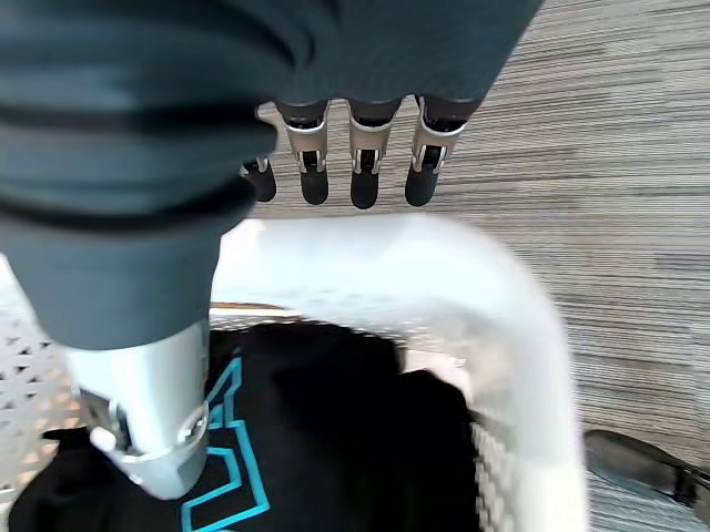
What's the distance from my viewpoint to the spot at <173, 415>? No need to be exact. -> 7 centimeters.
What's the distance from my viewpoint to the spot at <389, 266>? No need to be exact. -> 11 centimeters.
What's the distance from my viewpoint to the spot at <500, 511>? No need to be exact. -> 12 centimeters.
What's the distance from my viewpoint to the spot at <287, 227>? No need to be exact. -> 12 centimeters.
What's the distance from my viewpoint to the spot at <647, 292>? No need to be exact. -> 48 centimeters.
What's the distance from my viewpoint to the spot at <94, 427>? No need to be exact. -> 7 centimeters.
